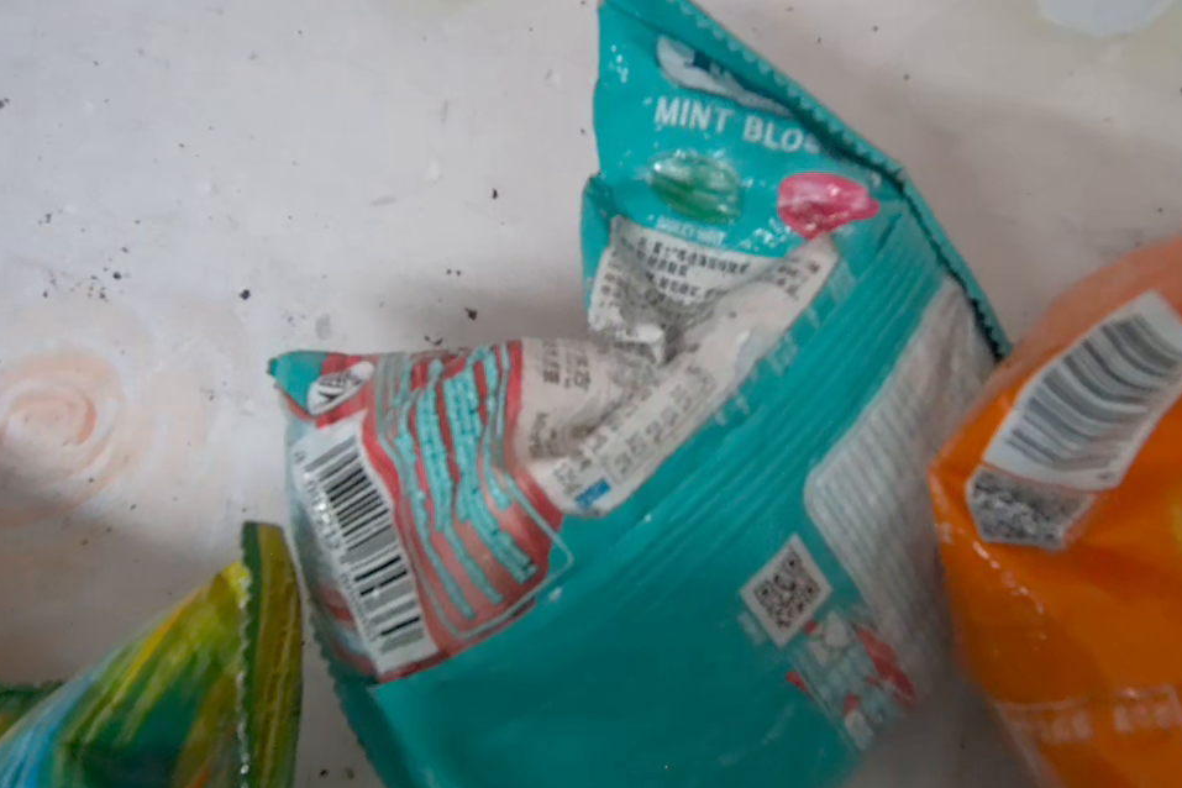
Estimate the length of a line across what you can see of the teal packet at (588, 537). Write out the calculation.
Physical size ≈ 13.0 cm
Edge pixels: (383, 781), (900, 169)
Apparent size = sqrt((900 - 383)^2 + (781 - 169)^2) = 801 px
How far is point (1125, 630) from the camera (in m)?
0.116
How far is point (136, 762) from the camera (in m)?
0.111
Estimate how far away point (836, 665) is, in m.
0.132
